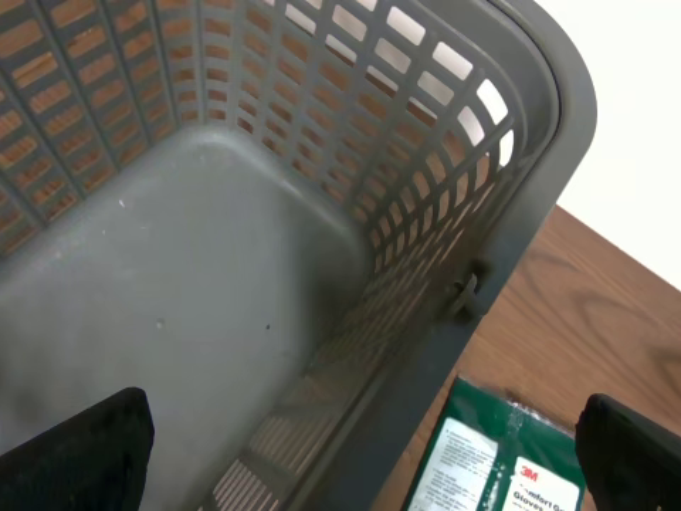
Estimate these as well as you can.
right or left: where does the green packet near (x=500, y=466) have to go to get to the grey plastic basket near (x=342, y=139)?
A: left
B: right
A
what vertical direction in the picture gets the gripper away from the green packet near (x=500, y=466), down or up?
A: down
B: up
B
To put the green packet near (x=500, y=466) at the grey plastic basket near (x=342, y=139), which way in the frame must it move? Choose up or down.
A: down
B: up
B
